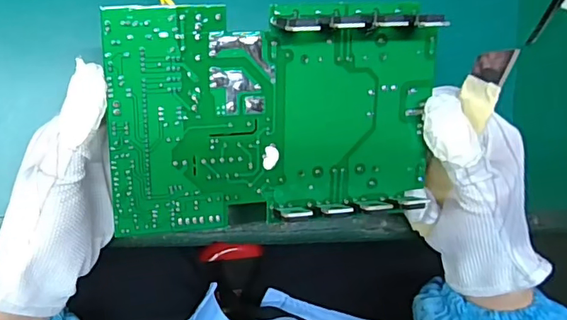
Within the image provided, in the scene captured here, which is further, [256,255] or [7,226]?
[256,255]

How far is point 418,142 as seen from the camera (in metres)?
0.305

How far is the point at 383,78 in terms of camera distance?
11.42 inches

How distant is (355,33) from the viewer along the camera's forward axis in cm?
28.0

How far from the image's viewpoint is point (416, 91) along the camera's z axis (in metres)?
0.298

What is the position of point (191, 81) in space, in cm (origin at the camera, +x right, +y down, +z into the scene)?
(-4.8, -4.0, 25.2)

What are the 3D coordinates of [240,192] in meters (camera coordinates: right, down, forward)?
(-0.025, 0.018, 0.274)

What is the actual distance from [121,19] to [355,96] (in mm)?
131

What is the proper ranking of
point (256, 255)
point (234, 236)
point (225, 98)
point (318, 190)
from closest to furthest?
point (225, 98) → point (318, 190) → point (234, 236) → point (256, 255)

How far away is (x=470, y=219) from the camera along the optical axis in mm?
313

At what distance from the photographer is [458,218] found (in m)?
0.320

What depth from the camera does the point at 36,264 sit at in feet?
0.786

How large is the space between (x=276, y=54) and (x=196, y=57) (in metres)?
0.042

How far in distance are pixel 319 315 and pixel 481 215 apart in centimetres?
24.4

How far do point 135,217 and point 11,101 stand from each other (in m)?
0.122

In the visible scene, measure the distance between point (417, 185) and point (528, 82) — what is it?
0.159 m

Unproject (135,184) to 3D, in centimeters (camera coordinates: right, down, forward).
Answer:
(-7.8, 1.3, 25.1)

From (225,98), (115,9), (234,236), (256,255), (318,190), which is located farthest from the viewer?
(256,255)

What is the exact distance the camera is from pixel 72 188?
0.236m

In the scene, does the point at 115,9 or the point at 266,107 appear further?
the point at 266,107

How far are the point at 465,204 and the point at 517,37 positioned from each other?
0.164 metres

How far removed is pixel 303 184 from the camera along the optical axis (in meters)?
0.287

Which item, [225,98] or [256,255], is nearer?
[225,98]
